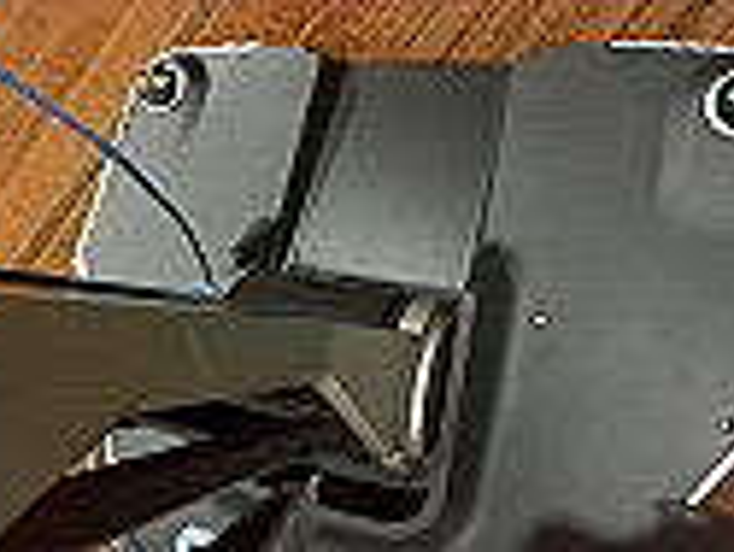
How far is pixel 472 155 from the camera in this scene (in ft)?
1.560

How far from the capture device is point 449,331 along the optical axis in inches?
13.87

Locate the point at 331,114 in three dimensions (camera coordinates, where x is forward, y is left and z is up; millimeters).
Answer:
(540, 34, 163)

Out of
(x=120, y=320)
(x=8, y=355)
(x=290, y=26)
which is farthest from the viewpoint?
(x=290, y=26)

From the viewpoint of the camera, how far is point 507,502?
1.210ft

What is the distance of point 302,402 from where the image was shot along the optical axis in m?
0.278

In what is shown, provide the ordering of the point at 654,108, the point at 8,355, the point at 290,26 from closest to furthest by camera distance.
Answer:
the point at 8,355
the point at 654,108
the point at 290,26

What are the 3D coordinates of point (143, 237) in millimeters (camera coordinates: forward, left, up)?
(546, 221, 38)

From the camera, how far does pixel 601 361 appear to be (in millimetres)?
374

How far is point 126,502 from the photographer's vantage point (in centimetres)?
17.0

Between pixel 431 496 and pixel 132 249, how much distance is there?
0.380 metres

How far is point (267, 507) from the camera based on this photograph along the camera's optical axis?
0.369ft

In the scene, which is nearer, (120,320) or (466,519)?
(120,320)

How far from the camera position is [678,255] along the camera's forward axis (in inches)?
14.78

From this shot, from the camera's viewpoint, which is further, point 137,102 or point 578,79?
point 137,102

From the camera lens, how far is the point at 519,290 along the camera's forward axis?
398 mm

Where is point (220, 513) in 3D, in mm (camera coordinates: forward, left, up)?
(435, 117, -191)

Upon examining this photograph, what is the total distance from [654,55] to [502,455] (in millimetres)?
335

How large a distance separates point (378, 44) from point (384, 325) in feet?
1.391

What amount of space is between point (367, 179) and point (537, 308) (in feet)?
0.689

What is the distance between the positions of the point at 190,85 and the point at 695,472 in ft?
1.859

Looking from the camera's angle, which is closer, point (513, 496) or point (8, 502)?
point (8, 502)

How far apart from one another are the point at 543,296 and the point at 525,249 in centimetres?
3.9
